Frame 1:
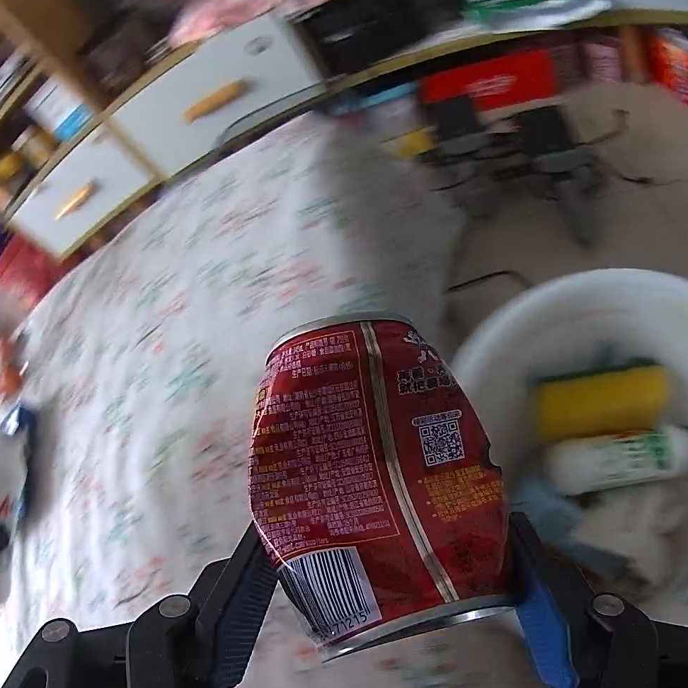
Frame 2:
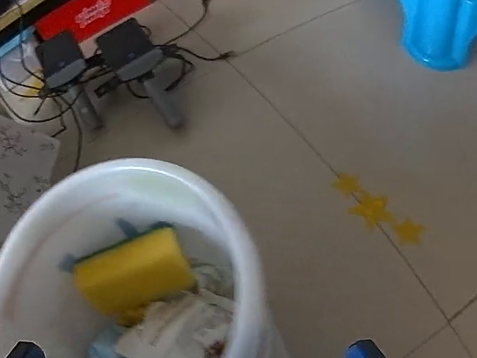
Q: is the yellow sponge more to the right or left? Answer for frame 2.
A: Left
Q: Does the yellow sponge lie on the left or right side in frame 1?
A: Right
